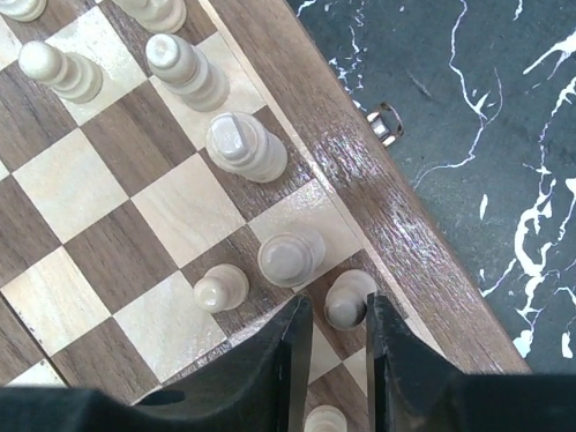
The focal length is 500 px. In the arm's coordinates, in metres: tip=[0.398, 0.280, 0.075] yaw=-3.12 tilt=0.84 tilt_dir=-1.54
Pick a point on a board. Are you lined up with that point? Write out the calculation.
Board: pixel (380, 195)
Where the gripper would land if it went straight down: (338, 295)
Offset right in the image: about 0.015 m
Offset up in the image: about 0.035 m
Image right, in the arm's axes = (cos(yaw), sin(yaw)) = (cos(-3.12), sin(-3.12)) = (-1.000, -0.022)
Image up, in the arm's axes = (-sin(yaw), cos(yaw)) = (0.022, -1.000)
Move = offset right * image right + offset up * image up = 0.015 * (-1.000, -0.022) + 0.035 * (0.022, -1.000) = (-0.014, -0.035) m
Goal = tip + move = (0.398, 0.280) + (-0.014, -0.035) = (0.384, 0.245) m
Distance to move = sqrt((-0.014)^2 + (-0.035)^2) = 0.038 m
Lined up (within 0.02 m)? 0.038 >= 0.02, so no
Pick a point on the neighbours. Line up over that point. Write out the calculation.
Neighbours: pixel (290, 255)
Where the gripper would land if it went straight down: (338, 295)
Offset right in the image: about -0.011 m
Offset up in the image: about 0.015 m
Image right, in the arm's axes = (cos(yaw), sin(yaw)) = (cos(-3.12), sin(-3.12)) = (-1.000, -0.022)
Image up, in the arm's axes = (-sin(yaw), cos(yaw)) = (0.022, -1.000)
Move = offset right * image right + offset up * image up = -0.011 * (-1.000, -0.022) + 0.015 * (0.022, -1.000) = (0.011, -0.015) m
Goal = tip + move = (0.398, 0.280) + (0.011, -0.015) = (0.409, 0.265) m
Distance to move = sqrt(0.011^2 + (-0.015)^2) = 0.019 m
Lined up to begin with (within 0.02 m)? 0.019 < 0.02, so yes
